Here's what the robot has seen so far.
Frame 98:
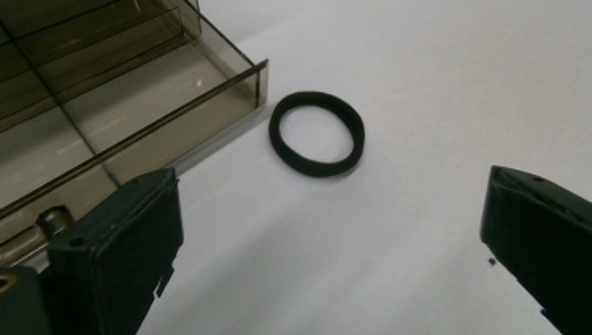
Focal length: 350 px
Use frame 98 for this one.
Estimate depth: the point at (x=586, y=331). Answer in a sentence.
The point at (x=586, y=331) sits 65 mm from the camera.
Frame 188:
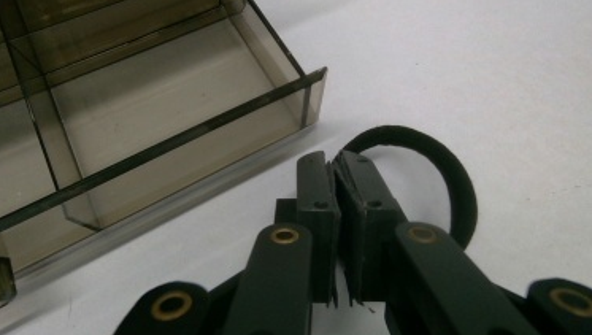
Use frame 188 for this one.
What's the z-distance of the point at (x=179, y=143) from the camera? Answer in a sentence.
The point at (x=179, y=143) has a depth from the camera of 86 mm.
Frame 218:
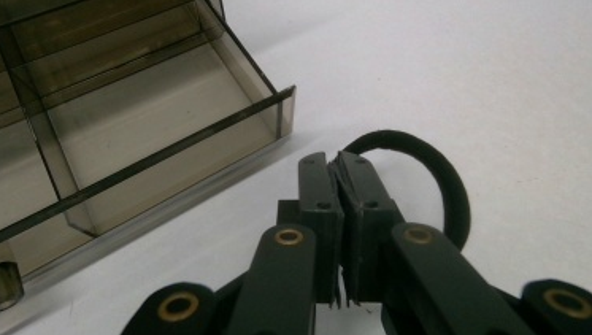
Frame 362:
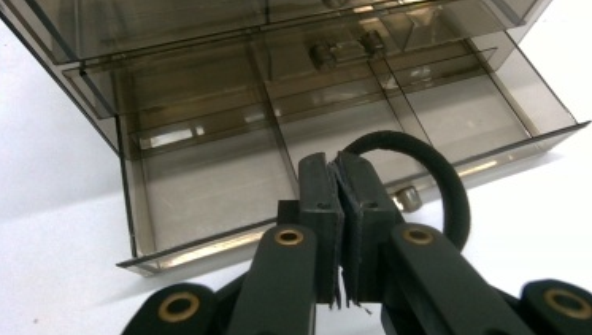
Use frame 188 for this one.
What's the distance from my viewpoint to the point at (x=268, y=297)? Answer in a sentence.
The depth of the point at (x=268, y=297) is 52 mm.
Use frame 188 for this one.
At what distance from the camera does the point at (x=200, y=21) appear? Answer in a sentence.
Measured from the camera, the point at (x=200, y=21) is 138 mm away.
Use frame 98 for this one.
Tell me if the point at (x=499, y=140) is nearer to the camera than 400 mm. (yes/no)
Yes.
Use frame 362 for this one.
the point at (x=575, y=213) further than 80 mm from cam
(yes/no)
Yes.
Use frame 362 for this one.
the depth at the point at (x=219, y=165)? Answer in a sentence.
Measured from the camera, the point at (x=219, y=165) is 185 mm away.
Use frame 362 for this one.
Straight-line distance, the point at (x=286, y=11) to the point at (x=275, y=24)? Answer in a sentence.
The point at (x=286, y=11) and the point at (x=275, y=24) are 7 mm apart.
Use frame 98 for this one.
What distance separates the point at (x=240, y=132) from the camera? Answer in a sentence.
The camera is separated from the point at (x=240, y=132) by 167 mm.
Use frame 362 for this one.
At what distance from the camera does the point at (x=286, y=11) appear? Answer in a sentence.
The estimated depth of the point at (x=286, y=11) from the camera is 133 mm.
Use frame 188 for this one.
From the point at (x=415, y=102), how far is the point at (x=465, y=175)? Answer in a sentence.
In the real scene, the point at (x=415, y=102) and the point at (x=465, y=175) are separated by 42 mm, point to point.
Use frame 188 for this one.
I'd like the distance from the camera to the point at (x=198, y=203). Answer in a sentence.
The distance from the camera to the point at (x=198, y=203) is 112 mm.
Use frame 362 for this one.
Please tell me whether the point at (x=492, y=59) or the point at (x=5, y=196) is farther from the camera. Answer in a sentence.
Between the point at (x=5, y=196) and the point at (x=492, y=59), the one that lies farther from the camera is the point at (x=492, y=59).
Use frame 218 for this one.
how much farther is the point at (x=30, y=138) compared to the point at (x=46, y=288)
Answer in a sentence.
The distance from the camera to the point at (x=30, y=138) exceeds that to the point at (x=46, y=288) by 21 mm.
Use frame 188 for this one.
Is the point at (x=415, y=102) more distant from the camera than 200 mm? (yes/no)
No.
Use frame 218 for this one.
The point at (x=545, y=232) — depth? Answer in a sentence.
In camera coordinates, the point at (x=545, y=232) has a depth of 128 mm.
